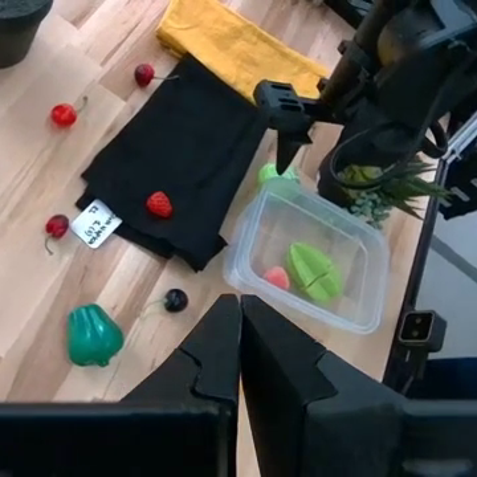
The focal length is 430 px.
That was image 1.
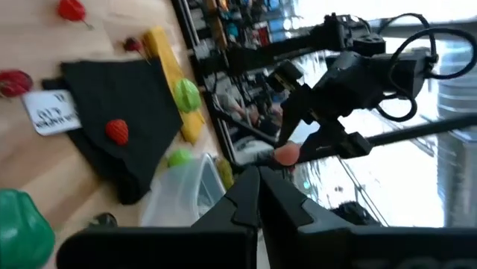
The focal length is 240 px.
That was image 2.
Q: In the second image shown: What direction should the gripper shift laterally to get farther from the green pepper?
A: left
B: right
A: B
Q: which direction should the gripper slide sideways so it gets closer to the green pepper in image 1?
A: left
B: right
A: A
